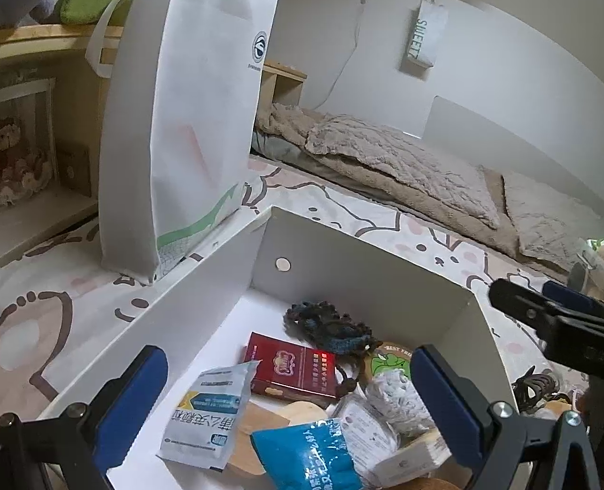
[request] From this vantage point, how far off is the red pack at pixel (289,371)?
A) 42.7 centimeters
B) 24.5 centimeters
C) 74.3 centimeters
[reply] B
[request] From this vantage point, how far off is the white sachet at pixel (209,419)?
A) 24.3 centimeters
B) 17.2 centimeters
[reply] B
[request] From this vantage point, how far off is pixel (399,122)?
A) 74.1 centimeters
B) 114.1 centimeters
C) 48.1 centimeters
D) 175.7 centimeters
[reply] B
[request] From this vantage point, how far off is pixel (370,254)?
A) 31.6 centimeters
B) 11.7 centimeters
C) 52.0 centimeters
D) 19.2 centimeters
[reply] A
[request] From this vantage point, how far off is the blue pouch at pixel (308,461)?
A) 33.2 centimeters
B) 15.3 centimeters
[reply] B
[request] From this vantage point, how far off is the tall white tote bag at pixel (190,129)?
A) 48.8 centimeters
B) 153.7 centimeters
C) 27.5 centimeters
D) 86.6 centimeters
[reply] C
